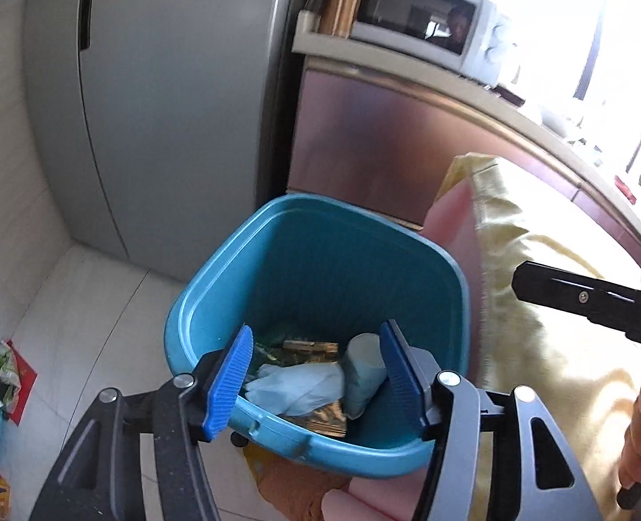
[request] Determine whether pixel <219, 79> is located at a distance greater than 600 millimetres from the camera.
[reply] no
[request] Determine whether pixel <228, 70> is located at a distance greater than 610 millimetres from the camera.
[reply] no
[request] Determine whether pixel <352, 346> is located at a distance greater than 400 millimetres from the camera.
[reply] no
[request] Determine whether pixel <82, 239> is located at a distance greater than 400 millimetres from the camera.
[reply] yes
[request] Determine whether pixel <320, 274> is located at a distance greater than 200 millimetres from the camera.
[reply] yes
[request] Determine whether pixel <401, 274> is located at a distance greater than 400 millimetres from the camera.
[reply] no
